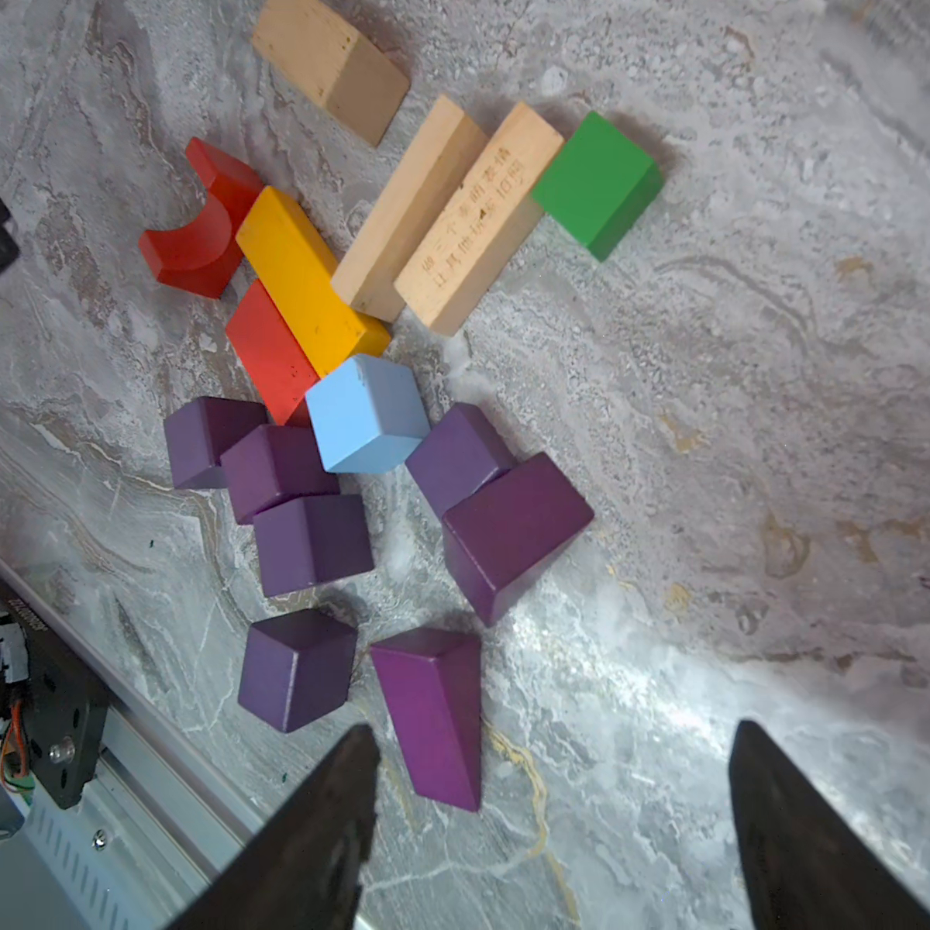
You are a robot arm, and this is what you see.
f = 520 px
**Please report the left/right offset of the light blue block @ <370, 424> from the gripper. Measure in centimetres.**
Just about 6.1 centimetres to the left.

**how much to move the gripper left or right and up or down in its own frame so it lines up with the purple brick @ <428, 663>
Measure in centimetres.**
Move 3.9 centimetres to the left and 4.5 centimetres down.

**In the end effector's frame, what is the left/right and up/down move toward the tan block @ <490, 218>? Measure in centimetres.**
Aligning the claw with the tan block @ <490, 218> in gripper coordinates takes 2.0 centimetres to the left and 7.6 centimetres up.

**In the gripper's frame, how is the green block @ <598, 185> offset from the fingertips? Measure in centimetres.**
In the end effector's own frame, reaching the green block @ <598, 185> takes a move of 1.5 centimetres to the right, 8.5 centimetres up and 11.7 centimetres forward.

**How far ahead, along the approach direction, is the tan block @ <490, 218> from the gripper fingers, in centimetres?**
Looks like 13.1 centimetres.

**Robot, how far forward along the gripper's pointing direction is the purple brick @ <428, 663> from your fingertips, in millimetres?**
62 millimetres more.

